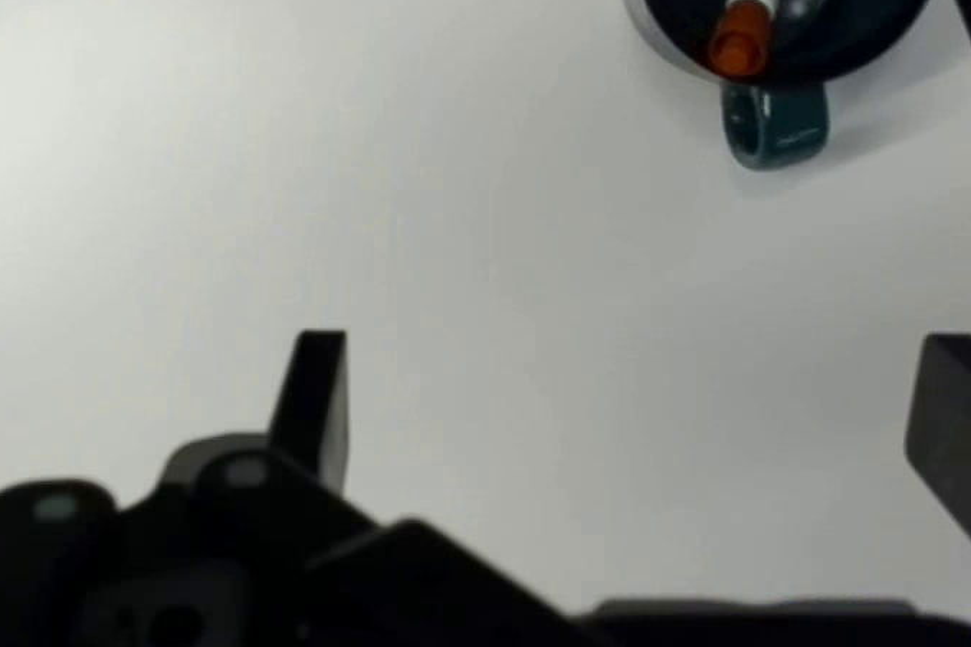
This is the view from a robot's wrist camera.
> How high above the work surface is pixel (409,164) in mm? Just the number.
0
